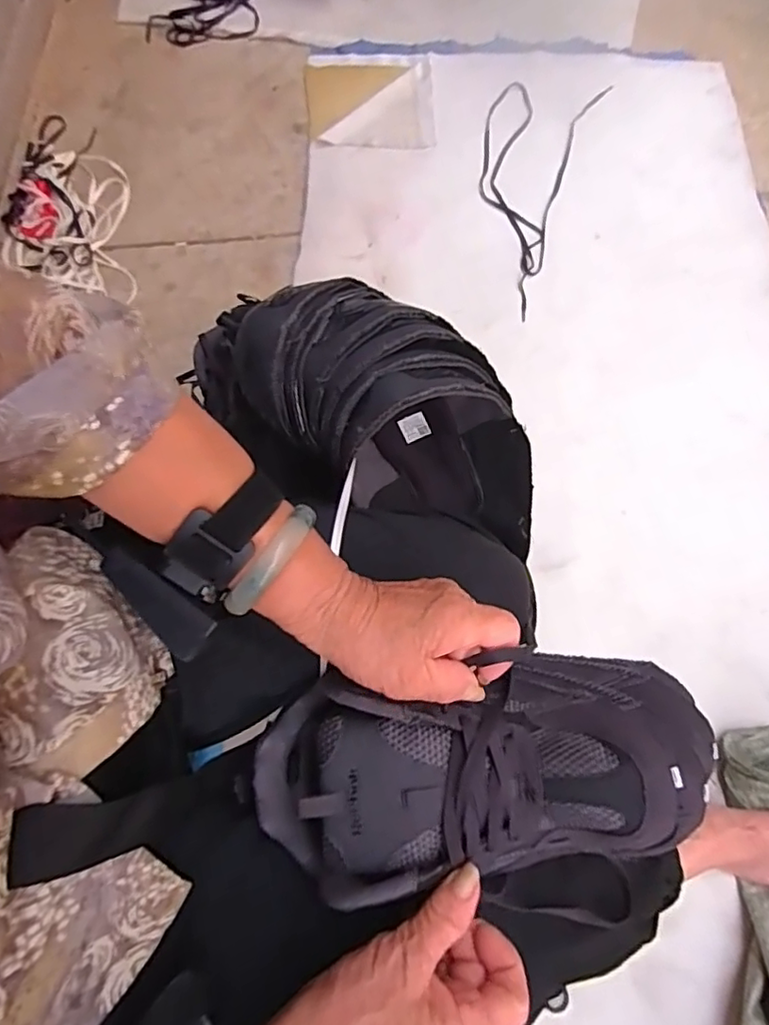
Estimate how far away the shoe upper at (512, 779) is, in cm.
36.1
